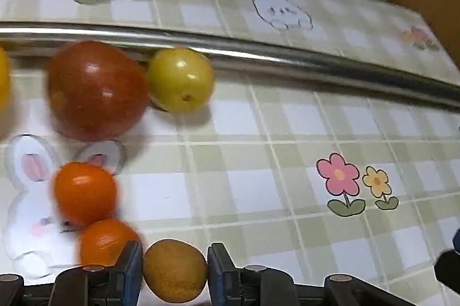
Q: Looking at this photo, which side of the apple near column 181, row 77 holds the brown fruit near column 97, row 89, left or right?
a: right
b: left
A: b
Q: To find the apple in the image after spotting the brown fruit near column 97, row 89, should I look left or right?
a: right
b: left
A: a
